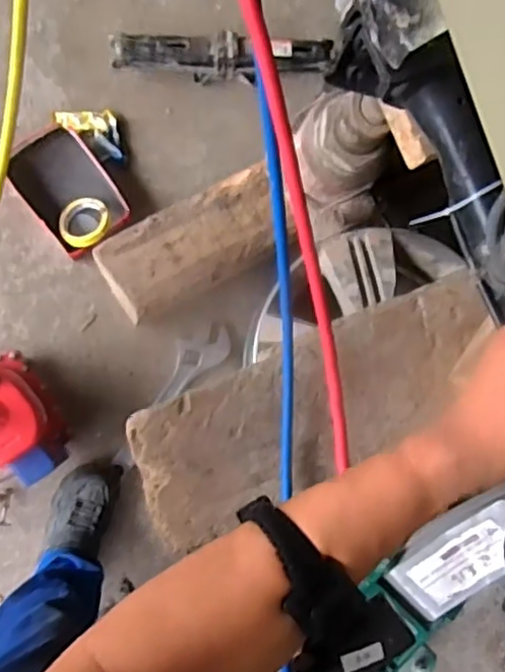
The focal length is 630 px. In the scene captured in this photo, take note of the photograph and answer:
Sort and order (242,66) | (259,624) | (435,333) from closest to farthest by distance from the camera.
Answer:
(259,624), (435,333), (242,66)

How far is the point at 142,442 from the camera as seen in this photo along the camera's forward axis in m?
0.696

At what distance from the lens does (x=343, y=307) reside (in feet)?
3.510

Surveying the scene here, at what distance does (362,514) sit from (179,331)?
952 millimetres

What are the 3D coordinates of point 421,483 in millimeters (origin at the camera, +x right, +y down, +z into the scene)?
(88, 77, 314)

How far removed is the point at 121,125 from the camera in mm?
1239

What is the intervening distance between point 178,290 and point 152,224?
0.379ft

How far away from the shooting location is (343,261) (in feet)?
3.558

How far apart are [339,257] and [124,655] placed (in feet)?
2.889

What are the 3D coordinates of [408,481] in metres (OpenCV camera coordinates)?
(0.082, 0.076, 0.314)

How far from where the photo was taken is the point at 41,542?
1152mm

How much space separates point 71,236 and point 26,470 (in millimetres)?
429

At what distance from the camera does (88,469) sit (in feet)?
3.762

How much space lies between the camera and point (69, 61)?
1.246 meters

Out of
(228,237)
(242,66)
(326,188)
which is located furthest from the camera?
(242,66)

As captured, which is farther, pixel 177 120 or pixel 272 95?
pixel 177 120

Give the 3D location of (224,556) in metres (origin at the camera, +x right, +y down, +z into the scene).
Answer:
(-0.014, 0.113, 0.308)

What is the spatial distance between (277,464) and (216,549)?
15.37 inches

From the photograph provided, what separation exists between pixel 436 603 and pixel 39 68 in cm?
122.4

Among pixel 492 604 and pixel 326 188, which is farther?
pixel 492 604

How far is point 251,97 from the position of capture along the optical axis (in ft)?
4.106

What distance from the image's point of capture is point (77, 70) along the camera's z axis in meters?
1.248

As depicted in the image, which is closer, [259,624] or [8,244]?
[259,624]
